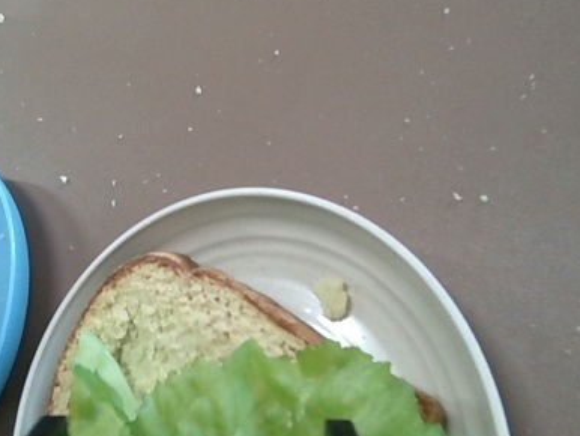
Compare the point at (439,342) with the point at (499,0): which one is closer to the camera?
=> point at (439,342)
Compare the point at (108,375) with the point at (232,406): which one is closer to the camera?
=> point at (232,406)
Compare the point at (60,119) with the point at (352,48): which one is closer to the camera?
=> point at (352,48)
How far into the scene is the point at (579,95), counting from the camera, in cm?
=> 21.3
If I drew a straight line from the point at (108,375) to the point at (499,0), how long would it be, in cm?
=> 21.6
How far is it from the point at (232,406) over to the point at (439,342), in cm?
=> 7.0
